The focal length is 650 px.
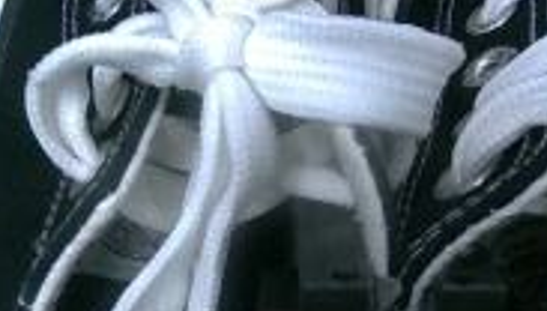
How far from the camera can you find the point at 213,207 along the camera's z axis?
0.089 meters

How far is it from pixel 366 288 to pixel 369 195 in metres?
0.016

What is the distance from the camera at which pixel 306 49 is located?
85 mm

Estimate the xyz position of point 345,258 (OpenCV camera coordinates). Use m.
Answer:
(0.010, 0.014, 0.085)

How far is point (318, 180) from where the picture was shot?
0.094m

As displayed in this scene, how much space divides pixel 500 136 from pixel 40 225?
76 millimetres

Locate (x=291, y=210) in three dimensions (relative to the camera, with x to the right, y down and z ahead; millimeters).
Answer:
(3, 8, 94)

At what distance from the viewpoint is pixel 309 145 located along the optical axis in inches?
3.70

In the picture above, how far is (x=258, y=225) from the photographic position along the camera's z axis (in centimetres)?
9.4

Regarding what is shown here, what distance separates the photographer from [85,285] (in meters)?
0.108

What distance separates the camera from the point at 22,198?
11.3 cm

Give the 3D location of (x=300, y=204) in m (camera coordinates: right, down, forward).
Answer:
(0.004, 0.007, 0.094)

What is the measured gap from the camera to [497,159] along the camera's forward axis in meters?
0.091

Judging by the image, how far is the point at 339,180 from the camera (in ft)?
0.308
